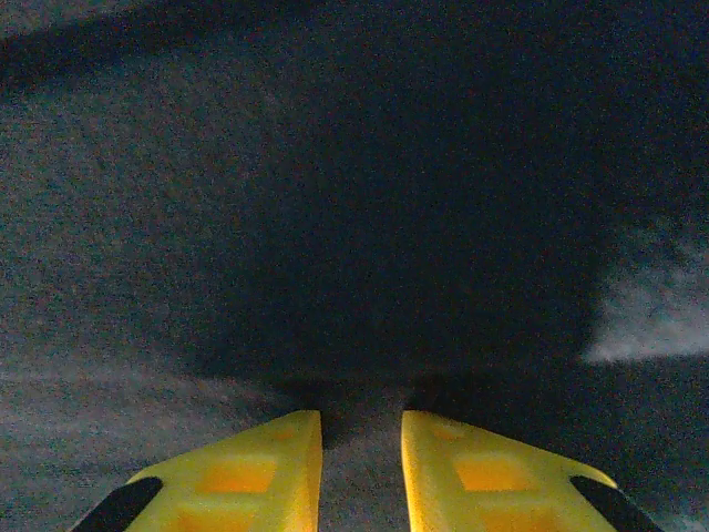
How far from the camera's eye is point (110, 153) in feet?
0.23

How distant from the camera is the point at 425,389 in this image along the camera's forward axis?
0.09 m

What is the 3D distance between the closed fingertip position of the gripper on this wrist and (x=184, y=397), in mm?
40

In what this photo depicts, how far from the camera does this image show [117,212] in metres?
0.08

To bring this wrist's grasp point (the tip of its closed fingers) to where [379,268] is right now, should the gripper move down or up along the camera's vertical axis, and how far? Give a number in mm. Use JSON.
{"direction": "up", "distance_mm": 35}

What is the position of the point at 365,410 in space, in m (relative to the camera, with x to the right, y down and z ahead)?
(0.002, 0.030, 0.092)

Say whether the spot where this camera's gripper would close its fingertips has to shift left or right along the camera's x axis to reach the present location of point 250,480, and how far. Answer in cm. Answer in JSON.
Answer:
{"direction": "left", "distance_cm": 1.9}

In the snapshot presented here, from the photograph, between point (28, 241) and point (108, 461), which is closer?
point (28, 241)

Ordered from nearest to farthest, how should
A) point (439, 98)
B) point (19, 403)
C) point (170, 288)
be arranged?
1. point (439, 98)
2. point (170, 288)
3. point (19, 403)

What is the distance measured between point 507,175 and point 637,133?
0.060 ft

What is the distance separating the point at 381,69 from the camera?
0.06 m

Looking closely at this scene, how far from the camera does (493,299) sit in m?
0.07

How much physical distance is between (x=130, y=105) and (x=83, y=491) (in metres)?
0.11

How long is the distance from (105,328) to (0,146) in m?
0.04

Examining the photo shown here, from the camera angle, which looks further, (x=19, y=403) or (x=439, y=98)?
(x=19, y=403)

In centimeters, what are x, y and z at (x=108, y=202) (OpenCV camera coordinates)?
(-4.3, -1.2, 7.5)

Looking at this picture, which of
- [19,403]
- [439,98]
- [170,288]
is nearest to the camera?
[439,98]

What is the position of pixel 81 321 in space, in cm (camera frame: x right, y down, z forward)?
(-5.7, 1.1, 8.9)

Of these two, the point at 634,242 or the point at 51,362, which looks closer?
the point at 634,242

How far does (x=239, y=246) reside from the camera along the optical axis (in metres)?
0.08

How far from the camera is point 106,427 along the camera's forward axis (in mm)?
105

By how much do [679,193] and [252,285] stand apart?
71 mm

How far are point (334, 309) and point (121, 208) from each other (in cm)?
4.2

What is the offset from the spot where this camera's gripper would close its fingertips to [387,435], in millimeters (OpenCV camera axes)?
(5, 1, 1)

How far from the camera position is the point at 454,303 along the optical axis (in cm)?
7.7

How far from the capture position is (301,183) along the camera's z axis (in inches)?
2.76

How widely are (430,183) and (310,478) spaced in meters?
0.06
